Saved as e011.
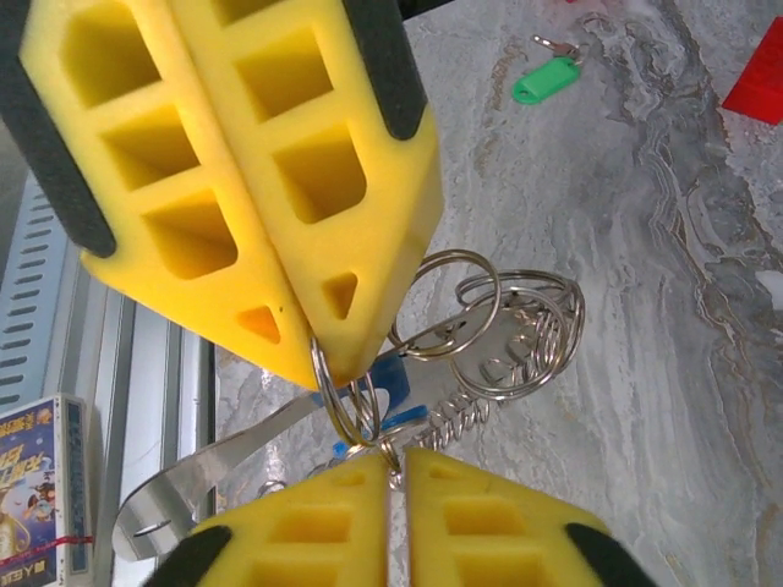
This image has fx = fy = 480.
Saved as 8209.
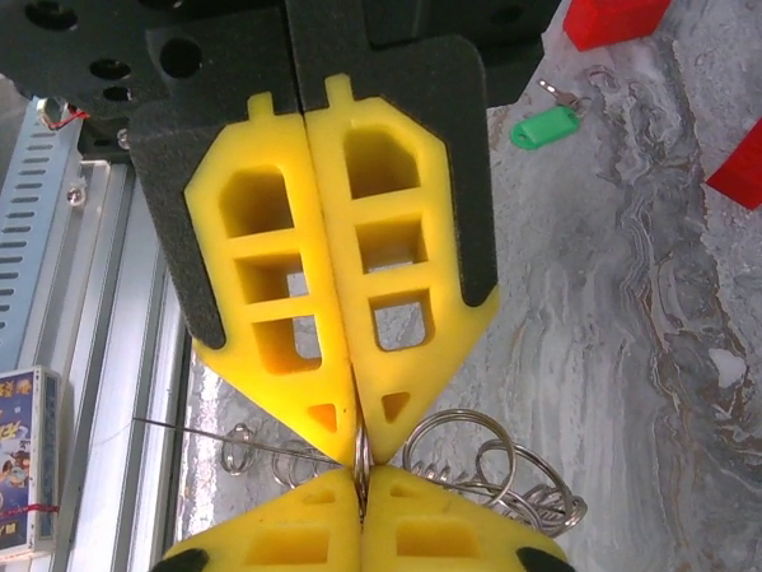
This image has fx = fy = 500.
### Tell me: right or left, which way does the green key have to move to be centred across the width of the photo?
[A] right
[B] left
B

